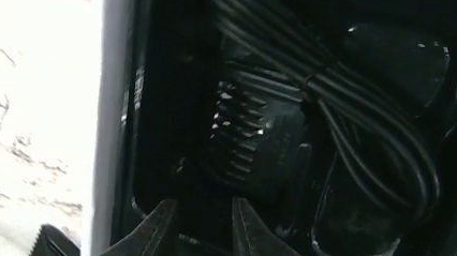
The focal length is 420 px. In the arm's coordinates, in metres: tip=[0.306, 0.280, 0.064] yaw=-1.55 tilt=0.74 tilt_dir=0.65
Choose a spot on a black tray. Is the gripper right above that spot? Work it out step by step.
Black tray: pixel (136, 107)
Where the gripper would land: (215, 200)
Error right in the image ~ -0.021 m
Error up in the image ~ 0.035 m
Image right, in the arm's axes = (cos(yaw), sin(yaw)) = (cos(-1.55), sin(-1.55)) = (0.021, -1.000)
Image up, in the arm's axes = (-sin(yaw), cos(yaw)) = (1.000, 0.021)
Move = error right * image right + error up * image up = -0.021 * (0.021, -1.000) + 0.035 * (1.000, 0.021) = (0.035, 0.022) m
New position = tip + move = (0.306, 0.280) + (0.035, 0.022) = (0.341, 0.302) m
Distance to move = sqrt(0.035**2 + 0.022**2) = 0.041 m
Lined up (within 0.02 m)? 0.041 >= 0.02, so no
